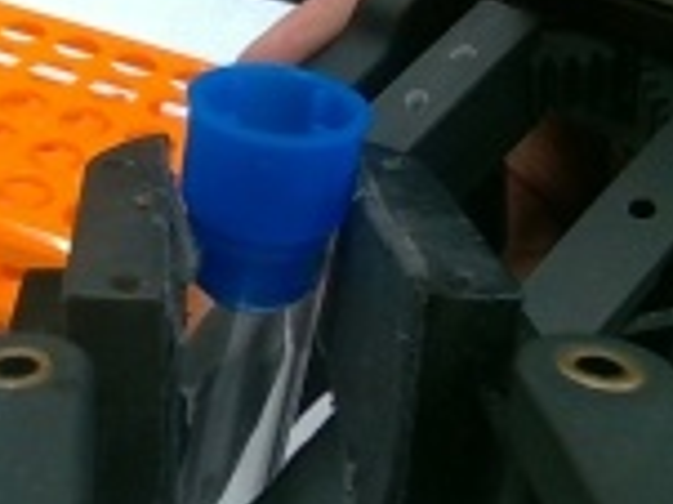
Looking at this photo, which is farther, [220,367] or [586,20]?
[586,20]

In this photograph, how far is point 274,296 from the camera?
0.317 feet

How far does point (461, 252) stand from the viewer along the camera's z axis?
85 millimetres

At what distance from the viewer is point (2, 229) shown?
10.08 inches

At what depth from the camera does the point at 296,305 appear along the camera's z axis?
0.10m

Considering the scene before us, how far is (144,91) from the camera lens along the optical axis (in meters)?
0.33

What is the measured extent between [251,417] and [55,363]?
0.113ft

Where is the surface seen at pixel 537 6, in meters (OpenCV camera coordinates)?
(0.027, -0.034, 0.141)

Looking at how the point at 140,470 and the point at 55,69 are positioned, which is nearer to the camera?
the point at 140,470

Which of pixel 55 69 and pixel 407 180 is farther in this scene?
pixel 55 69

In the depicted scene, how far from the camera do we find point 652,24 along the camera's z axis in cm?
13.0

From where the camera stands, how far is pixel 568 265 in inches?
4.54

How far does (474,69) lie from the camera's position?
0.13m

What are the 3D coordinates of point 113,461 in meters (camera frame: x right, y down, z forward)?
(-0.018, 0.017, 0.079)

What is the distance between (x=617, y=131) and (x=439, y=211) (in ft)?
0.19

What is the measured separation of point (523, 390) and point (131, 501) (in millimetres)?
33
